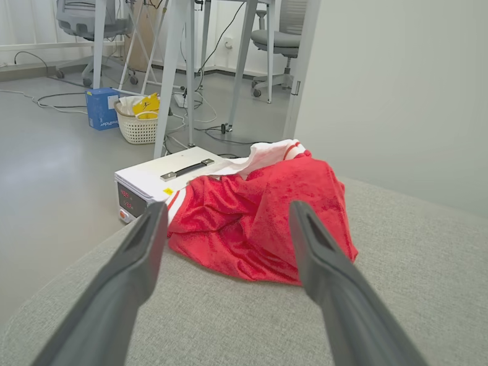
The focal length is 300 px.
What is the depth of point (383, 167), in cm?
69.1
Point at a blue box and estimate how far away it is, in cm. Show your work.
Location: (101, 108)
Edge pixels: (102, 87), (106, 129)
Apparent span = sqrt((106 - 102)**2 + (129 - 87)**2) = 42 px
Real span ~ 21.6 cm
Depth = focal length * real span / apparent span = 300 * 21.6 / 42 = 154.3 cm
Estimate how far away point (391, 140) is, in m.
0.658
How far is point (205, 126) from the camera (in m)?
1.807
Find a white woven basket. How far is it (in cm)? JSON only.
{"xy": [138, 129], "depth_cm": 147.6}
